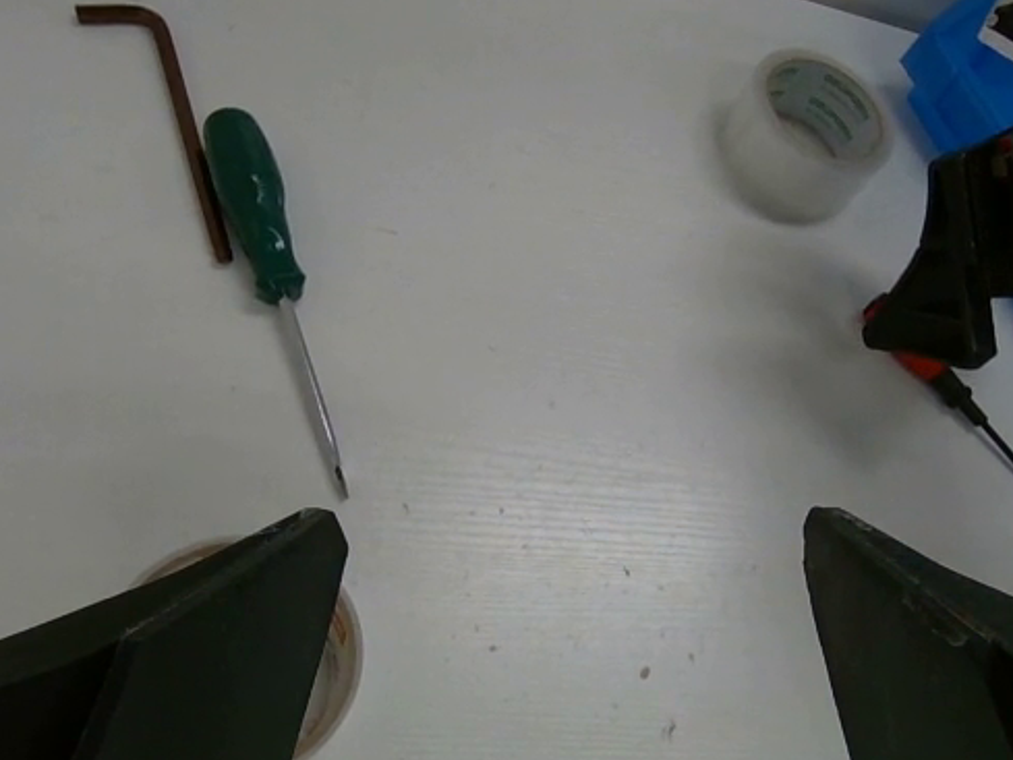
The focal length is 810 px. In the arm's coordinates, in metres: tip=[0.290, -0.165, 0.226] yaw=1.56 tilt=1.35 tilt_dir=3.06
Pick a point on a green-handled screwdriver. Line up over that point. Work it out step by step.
Green-handled screwdriver: pixel (257, 203)
Going straight down, the gripper lands at: (426, 693)
Gap right in the picture ≈ -0.099 m
Gap up in the picture ≈ 0.207 m
Picture right, in the arm's axes = (cos(yaw), sin(yaw)) = (cos(1.56), sin(1.56)) = (0.011, 1.000)
Picture up, in the arm's axes = (-sin(yaw), cos(yaw)) = (-1.000, 0.011)
Move = gap right × picture right + gap up × picture up = -0.099 × (0.011, 1.000) + 0.207 × (-1.000, 0.011) = (-0.208, -0.097) m
Target = tip + move = (0.290, -0.165) + (-0.208, -0.097) = (0.082, -0.262) m
Length of the move = √((-0.208)² + (-0.097)²) = 0.230 m
Lined up before the move (within 0.02 m)? 0.230 ≥ 0.02, so no
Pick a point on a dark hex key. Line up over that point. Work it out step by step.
Dark hex key: pixel (185, 119)
Going straight down, the gripper lands at: (426, 693)
Gap right in the picture ≈ -0.144 m
Gap up in the picture ≈ 0.264 m
Picture right, in the arm's axes = (cos(yaw), sin(yaw)) = (cos(1.56), sin(1.56)) = (0.011, 1.000)
Picture up, in the arm's axes = (-sin(yaw), cos(yaw)) = (-1.000, 0.011)
Move = gap right × picture right + gap up × picture up = -0.144 × (0.011, 1.000) + 0.264 × (-1.000, 0.011) = (-0.266, -0.141) m
Target = tip + move = (0.290, -0.165) + (-0.266, -0.141) = (0.024, -0.306) m
Length of the move = √((-0.266)² + (-0.141)²) = 0.301 m
Lined up before the move (within 0.02 m)? 0.301 ≥ 0.02, so no
